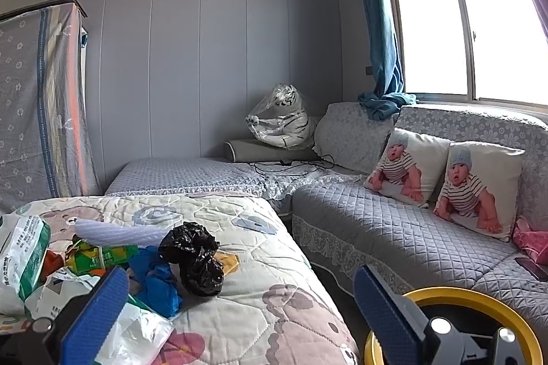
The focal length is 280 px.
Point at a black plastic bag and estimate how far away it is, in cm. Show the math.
Position in the image: (188, 245)
Edge pixels: (173, 228), (220, 290)
Apparent size = sqrt((220 - 173)**2 + (290 - 228)**2) = 78 px
Physical size ~ 9.3 cm
Depth = focal length * physical size / apparent size = 280 * 9.3 / 78 = 33.4 cm
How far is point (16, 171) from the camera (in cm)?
133.7
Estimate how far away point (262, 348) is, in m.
0.231
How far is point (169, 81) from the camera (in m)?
2.004
